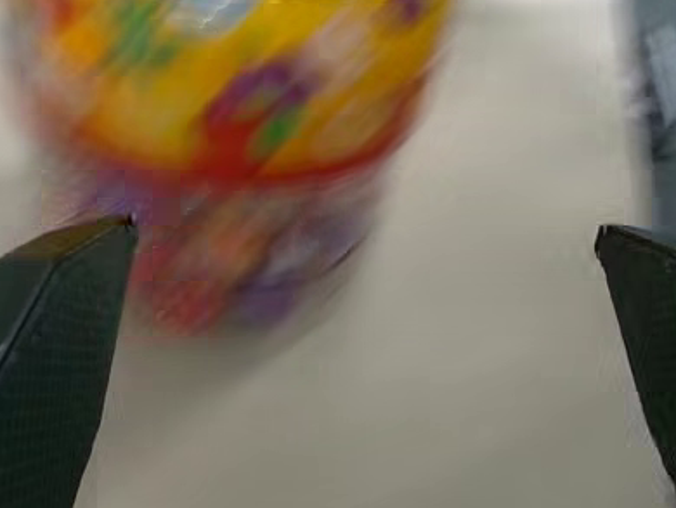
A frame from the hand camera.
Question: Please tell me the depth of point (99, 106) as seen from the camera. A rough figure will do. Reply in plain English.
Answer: Relative to the camera, point (99, 106) sits at a depth of 0.16 meters.

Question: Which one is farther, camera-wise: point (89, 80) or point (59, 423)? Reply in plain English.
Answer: Of point (89, 80) and point (59, 423), the more distant from the viewpoint is point (89, 80).

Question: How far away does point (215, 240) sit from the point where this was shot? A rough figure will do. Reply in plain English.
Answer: From where the picture was taken, point (215, 240) is about 0.19 meters away.

